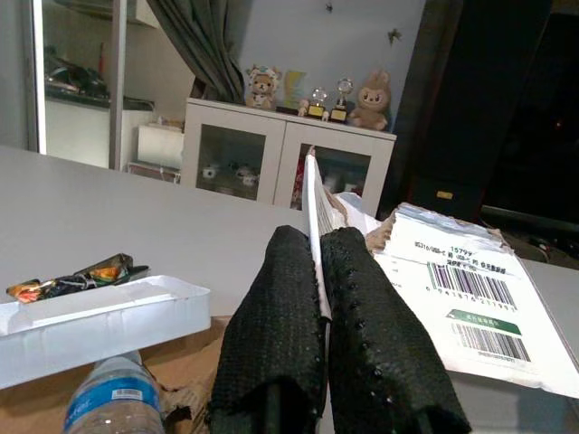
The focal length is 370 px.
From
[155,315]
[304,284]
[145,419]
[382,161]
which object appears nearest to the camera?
[304,284]

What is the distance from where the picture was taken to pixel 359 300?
2.57 inches

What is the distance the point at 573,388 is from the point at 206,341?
0.25 m

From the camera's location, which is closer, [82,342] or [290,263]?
[290,263]

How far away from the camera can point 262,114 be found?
3.846ft

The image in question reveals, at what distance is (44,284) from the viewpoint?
32.9 cm

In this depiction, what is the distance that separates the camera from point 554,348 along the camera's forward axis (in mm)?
133

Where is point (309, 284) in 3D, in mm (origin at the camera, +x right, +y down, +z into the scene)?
(5, 14, 70)

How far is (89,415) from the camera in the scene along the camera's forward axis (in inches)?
7.36

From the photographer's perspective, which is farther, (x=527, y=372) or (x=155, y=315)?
(x=155, y=315)

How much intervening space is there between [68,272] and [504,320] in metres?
0.41

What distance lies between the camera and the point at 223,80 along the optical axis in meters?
1.43

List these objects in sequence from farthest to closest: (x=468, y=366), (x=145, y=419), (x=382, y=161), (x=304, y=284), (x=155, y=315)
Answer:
(x=382, y=161)
(x=155, y=315)
(x=145, y=419)
(x=468, y=366)
(x=304, y=284)

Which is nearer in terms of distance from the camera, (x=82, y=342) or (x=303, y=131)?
(x=82, y=342)

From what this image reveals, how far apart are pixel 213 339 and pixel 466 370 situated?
23.3 cm

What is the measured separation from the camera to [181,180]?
1.26 m

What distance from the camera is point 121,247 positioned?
1.559 ft

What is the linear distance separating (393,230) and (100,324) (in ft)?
0.72

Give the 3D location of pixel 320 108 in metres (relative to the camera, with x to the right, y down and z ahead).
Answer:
(0.127, -0.388, 1.348)

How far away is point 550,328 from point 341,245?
4.43 inches

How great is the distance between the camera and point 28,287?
0.32 m

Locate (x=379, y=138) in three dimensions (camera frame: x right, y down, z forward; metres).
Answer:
(0.287, -0.229, 1.123)

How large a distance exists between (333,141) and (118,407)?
1.04 m
